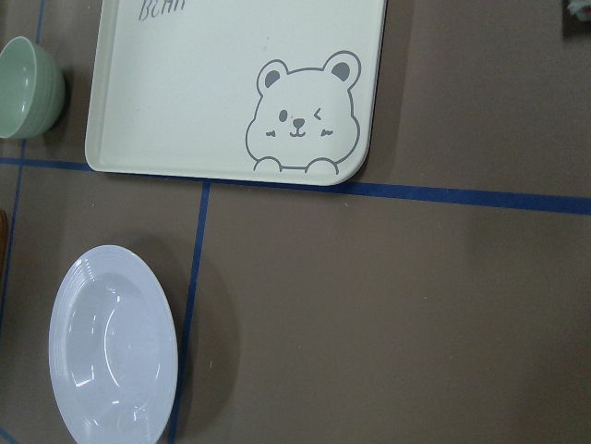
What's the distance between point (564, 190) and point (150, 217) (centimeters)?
38.6 cm.
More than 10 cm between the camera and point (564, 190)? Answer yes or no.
Yes.
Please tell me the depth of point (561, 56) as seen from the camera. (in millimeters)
262 mm.
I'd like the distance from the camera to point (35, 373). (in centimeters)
58.4 cm.
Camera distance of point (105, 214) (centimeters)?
51.7 cm.
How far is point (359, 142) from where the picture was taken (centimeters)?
33.2 cm.
